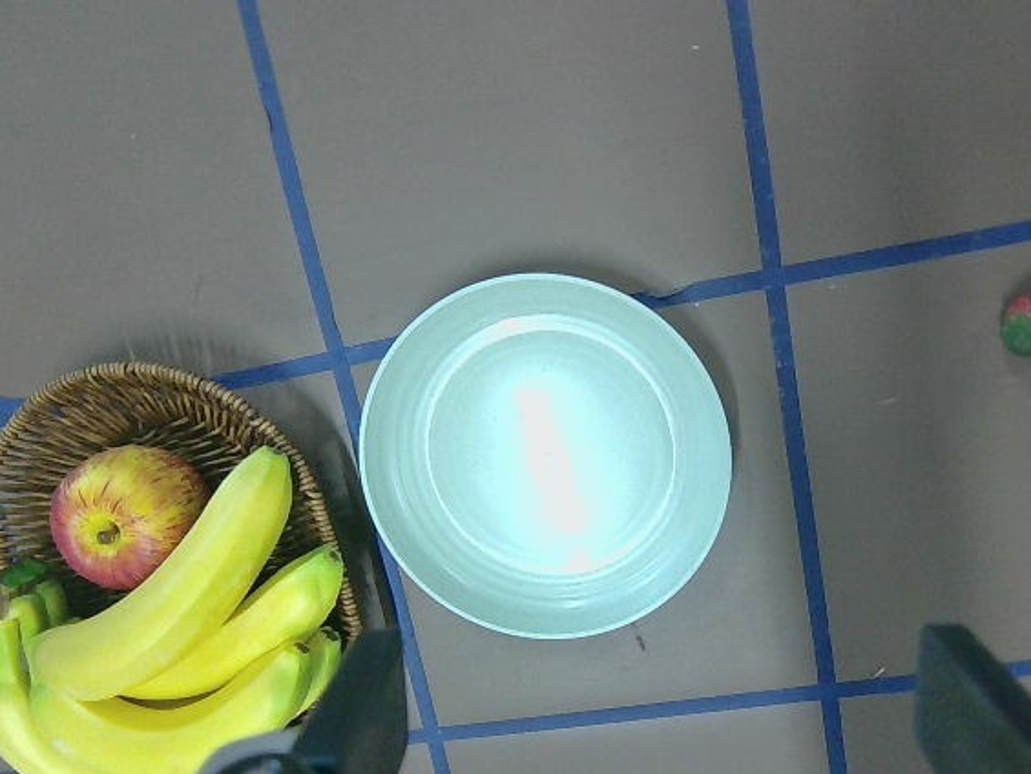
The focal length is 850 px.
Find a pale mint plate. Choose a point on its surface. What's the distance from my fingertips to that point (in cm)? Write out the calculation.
Where the fingertips would meet: at (659, 642), depth: about 15.9 cm
Pale mint plate: at (544, 455), depth: about 46.1 cm
Ahead = object depth - fingertip depth = 46.1 - 15.9 = 30.2 cm
Right of the fingertips: about -4.0 cm
Down from the fingertips: about -2.8 cm
Straight-line distance = sqrt(ahead^2 + right^2 + down^2) = sqrt(30.2^2 + (-4.0)^2 + (-2.8)^2) = 30.6 cm
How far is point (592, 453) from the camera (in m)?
0.46
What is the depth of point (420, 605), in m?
0.50
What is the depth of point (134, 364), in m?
0.44
